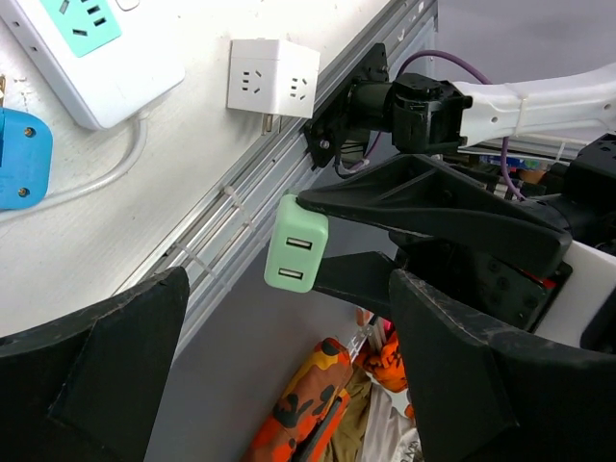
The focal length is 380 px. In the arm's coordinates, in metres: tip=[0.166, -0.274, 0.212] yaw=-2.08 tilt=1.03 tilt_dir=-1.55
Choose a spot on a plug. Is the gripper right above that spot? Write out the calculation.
Plug: pixel (298, 243)
Spot straight below the gripper: (59, 189)
Gap right in the image ≈ 0.033 m
Gap up in the image ≈ -0.003 m
Image right, in the arm's axes = (cos(yaw), sin(yaw)) = (cos(-2.08), sin(-2.08)) = (-0.487, -0.873)
Image up, in the arm's axes = (-sin(yaw), cos(yaw)) = (0.873, -0.487)
Move = gap right × image right + gap up × image up = 0.033 × (-0.487, -0.873) + (-0.003) × (0.873, -0.487) = (-0.019, -0.027) m
Goal = tip + move = (0.166, -0.274) + (-0.019, -0.027) = (0.147, -0.301) m
Distance to move = √((-0.019)² + (-0.027)²) = 0.033 m
Lined up (within 0.02 m)? 0.033 ≥ 0.02, so no
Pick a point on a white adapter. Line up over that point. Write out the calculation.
White adapter: pixel (272, 72)
Spot straight below the gripper: (59, 189)
Gap right in the image ≈ 0.158 m
Gap up in the image ≈ 0.069 m
Image right, in the arm's axes = (cos(yaw), sin(yaw)) = (cos(-2.08), sin(-2.08)) = (-0.487, -0.873)
Image up, in the arm's axes = (-sin(yaw), cos(yaw)) = (0.873, -0.487)
Move = gap right × image right + gap up × image up = 0.158 × (-0.487, -0.873) + 0.069 × (0.873, -0.487) = (-0.017, -0.172) m
Goal = tip + move = (0.166, -0.274) + (-0.017, -0.172) = (0.149, -0.446) m
Distance to move = √((-0.017)² + (-0.172)²) = 0.173 m
Already lined up (within 0.02 m)? 0.173 ≥ 0.02, so no
